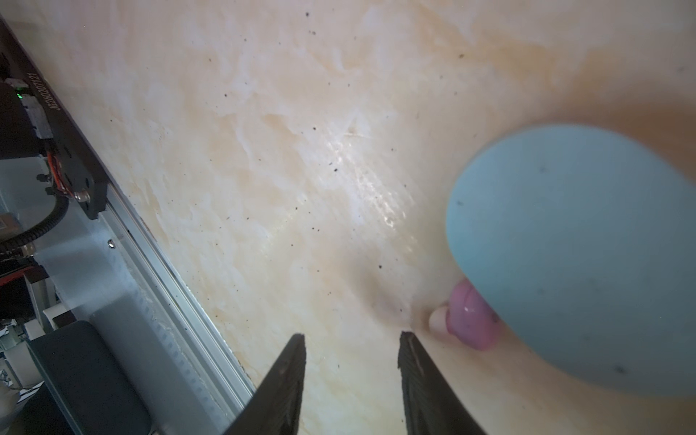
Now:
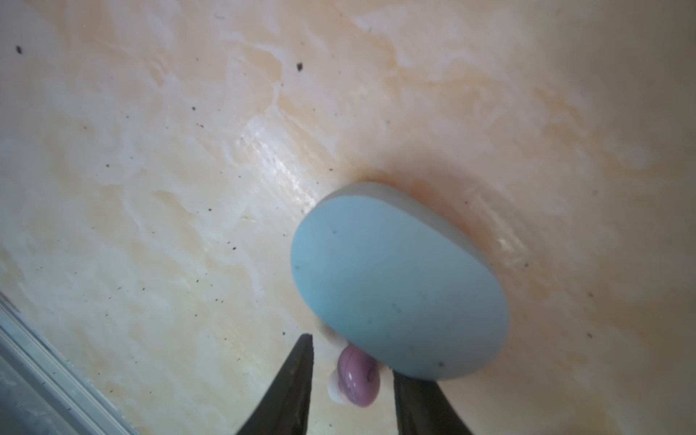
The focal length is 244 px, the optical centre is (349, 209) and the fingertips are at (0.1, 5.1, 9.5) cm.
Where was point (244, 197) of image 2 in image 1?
[351, 108]
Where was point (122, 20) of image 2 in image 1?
out of view
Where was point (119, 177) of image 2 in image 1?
[234, 106]
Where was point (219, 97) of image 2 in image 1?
out of view
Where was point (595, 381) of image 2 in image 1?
out of view
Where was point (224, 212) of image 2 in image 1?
[328, 129]
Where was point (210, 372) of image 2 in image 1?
[301, 305]
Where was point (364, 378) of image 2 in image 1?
[487, 322]
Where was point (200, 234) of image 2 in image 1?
[303, 157]
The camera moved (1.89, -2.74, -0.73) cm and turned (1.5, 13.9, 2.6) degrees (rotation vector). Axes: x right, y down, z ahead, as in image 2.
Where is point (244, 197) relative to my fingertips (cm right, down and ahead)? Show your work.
Same point in image 1: (351, 108)
Lens distortion: small
With the camera's turn undone = (351, 108) rotated by (-1.5, -13.9, -2.6) degrees = (286, 114)
Parallax in y = 114 - 197 = -83 px
Pixels from centre = 114 - 209 = -95 px
Depth = (focal length × move down - pixels from centre × move ahead) / parallax = (244 × (-2.74) - (-95) × (-0.73)) / (-83) = (-668.56 - 69.35) / (-83) = -737.91 / (-83) = 8.9 cm
Right of the camera = (x - centre x) × depth / focal length = (244 - 349) × 8.9 / 244 = -3.8 cm
Down from the camera = (y - centre y) × depth / focal length = (197 - 209) × 8.9 / 244 = -0.4 cm
From the fingertips = (right, down, depth) - fingertips = (-3.8, -0.4, 8.9) - (0.1, 5.1, 9.5) = (-3.9, -5.5, -0.6) cm
Would closing now pinch that exact spot? no
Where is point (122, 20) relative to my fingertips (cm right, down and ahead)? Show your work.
Same point in image 1: out of view, so can't triangulate
Depth by eye ≈ 8.8 cm
Right of the camera ≈ -8.2 cm
Down from the camera ≈ -6.4 cm
From the fingertips = (right, down, depth) - fingertips = (-8.2, -6.4, 8.8) - (0.1, 5.1, 9.5) = (-8.3, -11.5, -0.7) cm
Would closing now pinch that exact spot? no
